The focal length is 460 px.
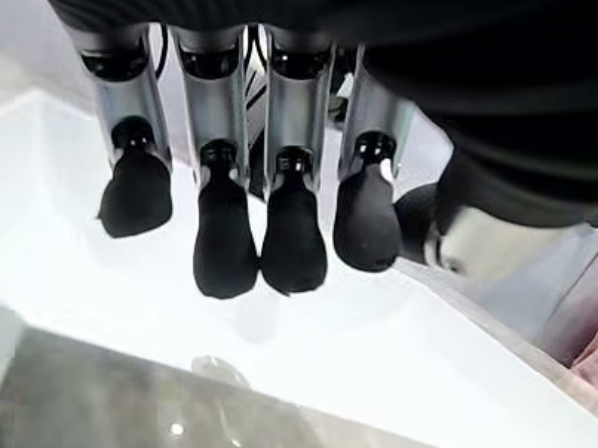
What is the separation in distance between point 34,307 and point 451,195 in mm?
120

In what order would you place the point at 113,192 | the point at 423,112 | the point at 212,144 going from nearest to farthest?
the point at 423,112, the point at 113,192, the point at 212,144

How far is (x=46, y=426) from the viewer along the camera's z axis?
0.080m

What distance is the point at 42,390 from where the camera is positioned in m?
0.087

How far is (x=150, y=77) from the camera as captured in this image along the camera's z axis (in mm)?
119

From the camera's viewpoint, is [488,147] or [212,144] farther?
[212,144]

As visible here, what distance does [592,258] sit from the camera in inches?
31.01

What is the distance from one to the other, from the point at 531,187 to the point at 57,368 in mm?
105

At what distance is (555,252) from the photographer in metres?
0.757

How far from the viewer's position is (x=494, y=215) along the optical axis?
95 mm

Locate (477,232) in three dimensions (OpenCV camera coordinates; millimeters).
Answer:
(38, 2, 104)

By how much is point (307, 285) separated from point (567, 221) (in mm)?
52

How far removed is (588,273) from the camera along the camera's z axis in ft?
2.592

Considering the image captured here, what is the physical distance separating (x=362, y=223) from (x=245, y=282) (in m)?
0.031

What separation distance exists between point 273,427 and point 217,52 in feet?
0.380

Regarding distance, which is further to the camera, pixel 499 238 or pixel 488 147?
pixel 499 238

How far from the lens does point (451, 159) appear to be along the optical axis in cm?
10.4

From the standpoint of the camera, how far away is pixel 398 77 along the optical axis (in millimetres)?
66

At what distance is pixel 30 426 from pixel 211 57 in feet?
0.299

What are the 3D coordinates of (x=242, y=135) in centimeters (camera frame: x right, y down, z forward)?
(-1.8, -2.7, 14.2)

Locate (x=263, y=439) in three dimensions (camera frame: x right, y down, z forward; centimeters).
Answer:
(-1.2, 6.7, 14.5)

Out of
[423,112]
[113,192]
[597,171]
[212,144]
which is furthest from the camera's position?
[212,144]
